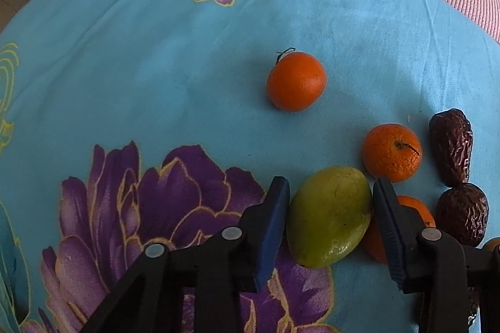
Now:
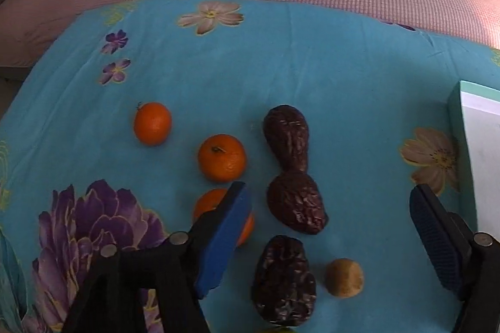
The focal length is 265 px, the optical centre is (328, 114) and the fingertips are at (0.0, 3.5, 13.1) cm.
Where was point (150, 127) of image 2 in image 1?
[304, 88]
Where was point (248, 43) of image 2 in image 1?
[392, 15]
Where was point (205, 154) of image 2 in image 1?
[385, 147]
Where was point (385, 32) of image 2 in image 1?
out of view
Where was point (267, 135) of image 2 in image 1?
[439, 137]
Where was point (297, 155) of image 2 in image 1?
[465, 169]
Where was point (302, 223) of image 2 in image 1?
[471, 241]
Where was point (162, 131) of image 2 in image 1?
[314, 96]
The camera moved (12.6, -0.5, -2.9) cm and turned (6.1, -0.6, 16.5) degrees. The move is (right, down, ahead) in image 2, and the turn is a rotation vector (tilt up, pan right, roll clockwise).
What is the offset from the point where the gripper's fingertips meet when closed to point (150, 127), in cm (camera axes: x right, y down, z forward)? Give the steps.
Match in image 1: (304, 88)
Lens distortion: too large to triangulate
Depth by eye: about 17.2 cm
Right of the camera: about -13.8 cm
Down from the camera: about 1.0 cm
From the fingertips = (right, down, depth) - fingertips = (-13.8, 1.0, 17.2) - (0.0, 3.5, 13.1) = (-13.8, -2.5, 4.1) cm
Would the fingertips close on that exact spot? no
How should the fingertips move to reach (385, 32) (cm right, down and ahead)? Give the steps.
Match in image 1: out of view, so can't triangulate
Depth by eye: about 32.5 cm
Right of the camera: about 7.4 cm
Down from the camera: about -10.7 cm
From the fingertips = (right, down, depth) - fingertips = (7.4, -10.7, 32.5) - (0.0, 3.5, 13.1) = (7.4, -14.2, 19.4) cm
Would the fingertips close on that exact spot? no
